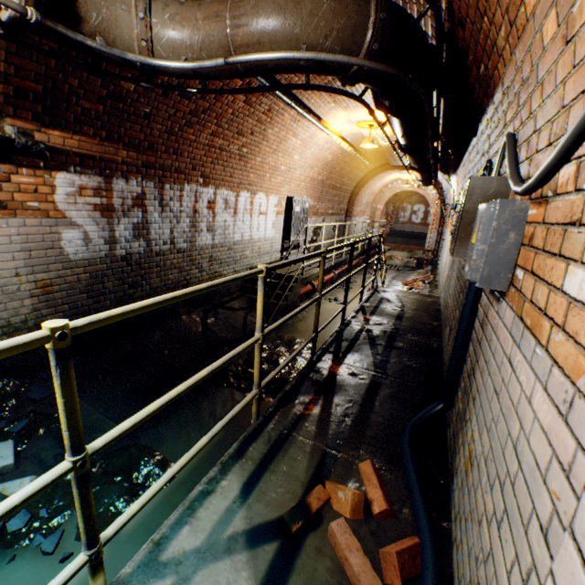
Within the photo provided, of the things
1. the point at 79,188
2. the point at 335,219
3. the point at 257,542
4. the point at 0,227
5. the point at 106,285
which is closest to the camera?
the point at 257,542

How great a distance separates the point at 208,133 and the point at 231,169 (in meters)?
1.05

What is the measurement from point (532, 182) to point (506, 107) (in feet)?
3.86

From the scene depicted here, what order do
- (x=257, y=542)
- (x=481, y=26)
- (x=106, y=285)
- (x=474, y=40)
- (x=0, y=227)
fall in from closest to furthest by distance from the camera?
(x=257, y=542), (x=481, y=26), (x=474, y=40), (x=0, y=227), (x=106, y=285)

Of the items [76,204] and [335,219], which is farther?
[335,219]

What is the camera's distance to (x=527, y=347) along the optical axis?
1031 millimetres

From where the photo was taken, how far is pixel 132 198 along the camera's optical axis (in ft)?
14.4

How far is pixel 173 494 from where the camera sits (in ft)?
8.93

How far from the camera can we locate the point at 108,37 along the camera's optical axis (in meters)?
2.00

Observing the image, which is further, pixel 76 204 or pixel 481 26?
pixel 76 204

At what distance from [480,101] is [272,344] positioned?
4547mm

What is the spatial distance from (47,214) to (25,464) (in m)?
2.68

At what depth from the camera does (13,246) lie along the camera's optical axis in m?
3.26

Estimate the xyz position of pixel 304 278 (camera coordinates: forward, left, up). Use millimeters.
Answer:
(7738, -326, 375)

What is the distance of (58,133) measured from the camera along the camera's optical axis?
10.9ft

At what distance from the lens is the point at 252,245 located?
766 centimetres

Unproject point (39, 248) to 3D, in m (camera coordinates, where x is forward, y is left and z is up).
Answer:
(3.48, 3.01, 0.53)

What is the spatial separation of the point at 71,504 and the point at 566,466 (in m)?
3.47

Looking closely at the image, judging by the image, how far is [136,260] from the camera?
468 centimetres

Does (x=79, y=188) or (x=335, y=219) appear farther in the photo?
(x=335, y=219)

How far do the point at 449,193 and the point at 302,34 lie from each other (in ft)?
28.1

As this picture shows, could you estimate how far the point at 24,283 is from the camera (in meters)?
3.42

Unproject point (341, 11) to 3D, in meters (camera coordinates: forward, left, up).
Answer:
(1.79, -0.30, 1.72)
